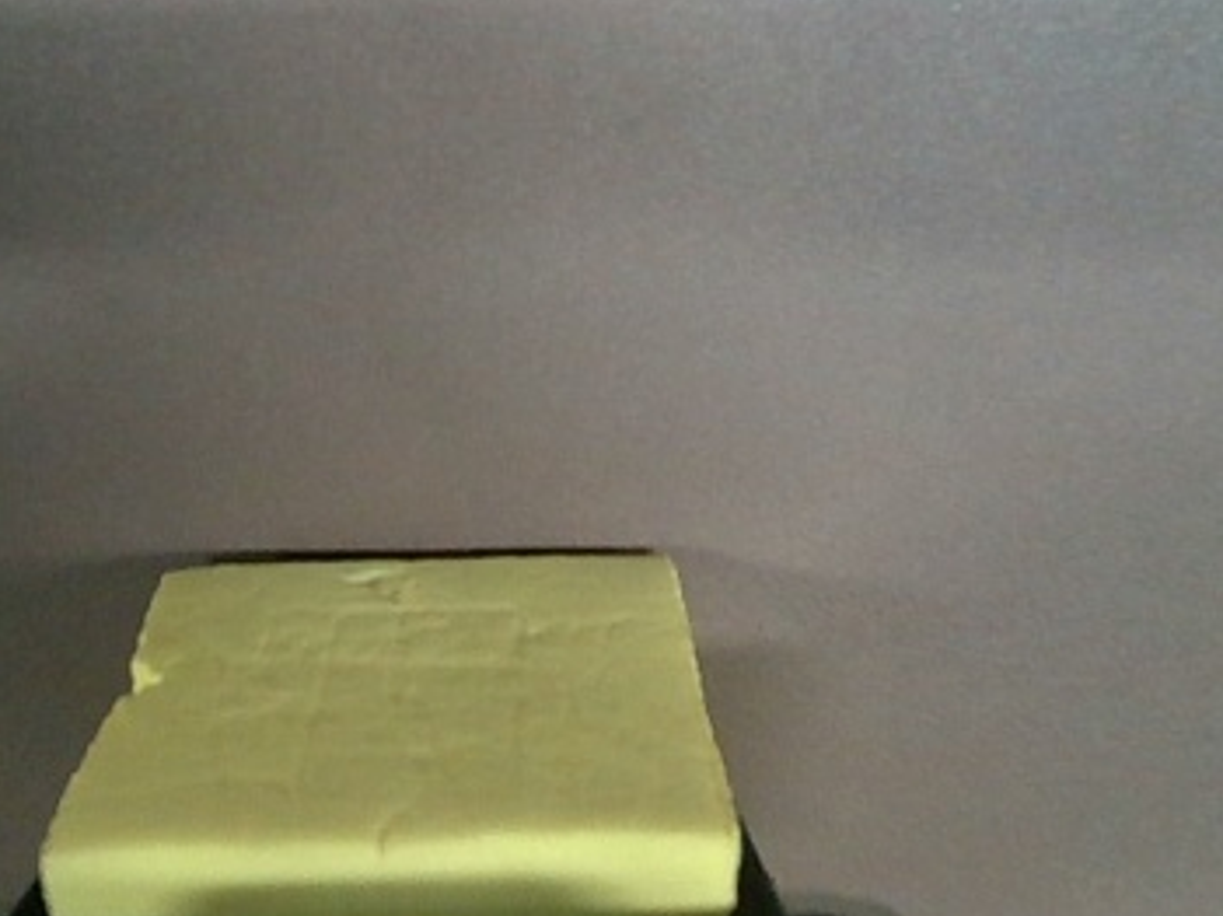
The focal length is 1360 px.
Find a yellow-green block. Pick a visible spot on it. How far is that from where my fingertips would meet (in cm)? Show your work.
Where the fingertips would meet: at (419, 809), depth ~ 16.4 cm
Yellow-green block: at (396, 851), depth ~ 11.5 cm
Ahead = object depth - fingertip depth = 11.5 - 16.4 = -4.9 cm
Right of the fingertips ~ 0.1 cm
Down from the fingertips ~ -1.4 cm
Total distance = sqrt(ahead**2 + right**2 + down**2) = sqrt((-4.9)**2 + 0.1**2 + (-1.4)**2) = 5.1 cm
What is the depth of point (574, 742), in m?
0.128
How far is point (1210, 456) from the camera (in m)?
0.165
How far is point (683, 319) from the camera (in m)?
0.162
